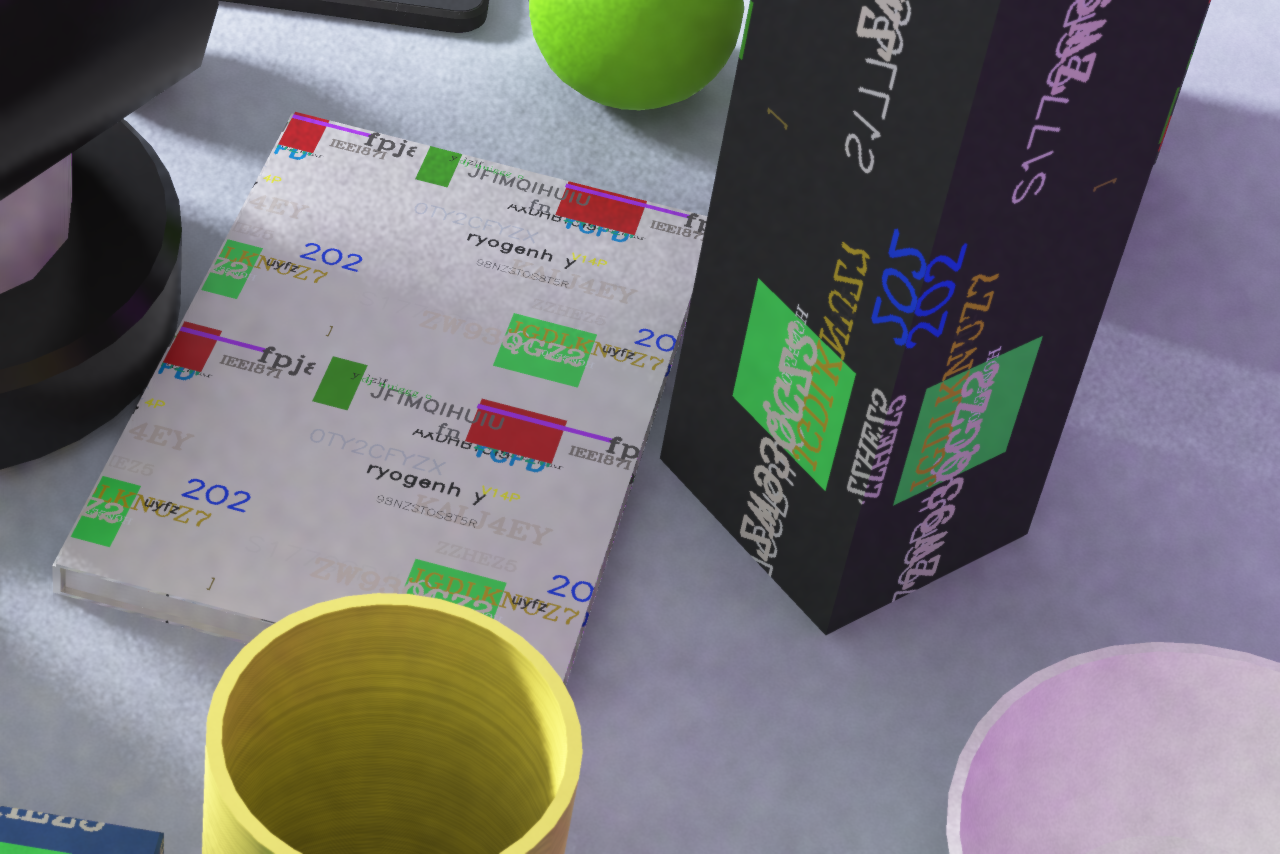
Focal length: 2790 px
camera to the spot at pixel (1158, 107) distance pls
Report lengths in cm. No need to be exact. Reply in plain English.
64 centimetres.
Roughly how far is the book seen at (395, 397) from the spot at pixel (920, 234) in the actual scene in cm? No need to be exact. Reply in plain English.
18 centimetres or so.
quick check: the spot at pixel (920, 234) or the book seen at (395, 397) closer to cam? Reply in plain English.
Pretty sure it's the spot at pixel (920, 234).
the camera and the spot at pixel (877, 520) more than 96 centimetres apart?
No.
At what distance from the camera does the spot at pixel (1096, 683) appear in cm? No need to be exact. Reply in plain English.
I'd say 66 centimetres.
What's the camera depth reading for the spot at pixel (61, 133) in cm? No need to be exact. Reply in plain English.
Depth: 67 centimetres.
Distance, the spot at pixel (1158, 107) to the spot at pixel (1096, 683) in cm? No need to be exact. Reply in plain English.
I'd say 14 centimetres.
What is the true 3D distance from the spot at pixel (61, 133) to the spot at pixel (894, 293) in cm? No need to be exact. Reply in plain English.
They're about 21 centimetres apart.
